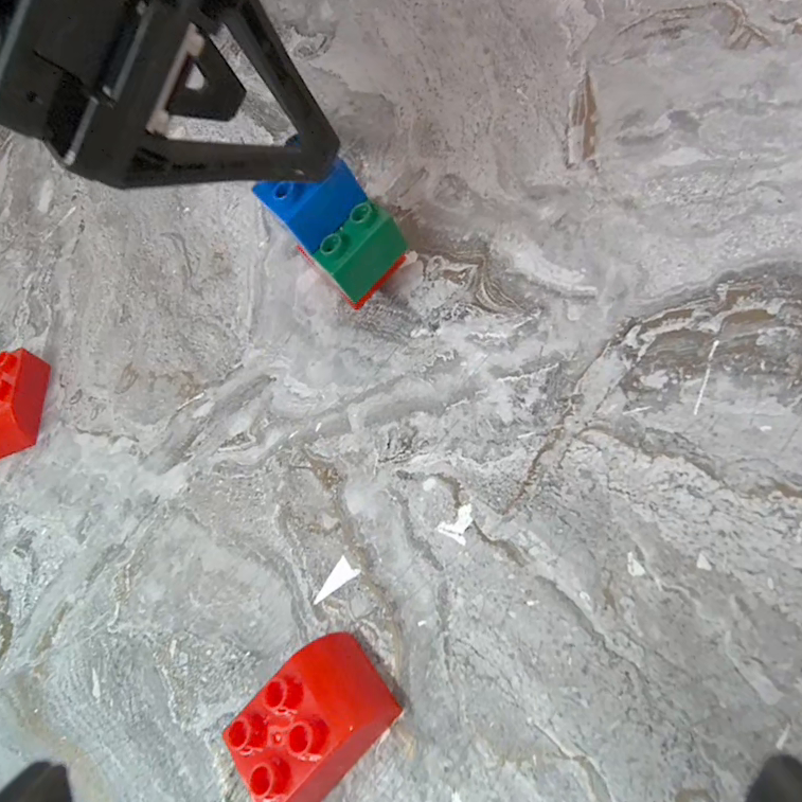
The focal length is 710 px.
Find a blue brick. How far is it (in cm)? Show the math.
Pixel: (312, 209)
Edges: (282, 222), (344, 163)
Span in pixels = √((344 − 282)² + (222 − 163)²) = 86 px
Physical span ≈ 3.2 cm
Distance from the camera = focal length × physical span ÷ span in pixels = 710 × 3.2 ÷ 86 = 26.4 cm
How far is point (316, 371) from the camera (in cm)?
31.5
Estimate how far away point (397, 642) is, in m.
0.243
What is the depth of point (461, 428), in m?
0.269
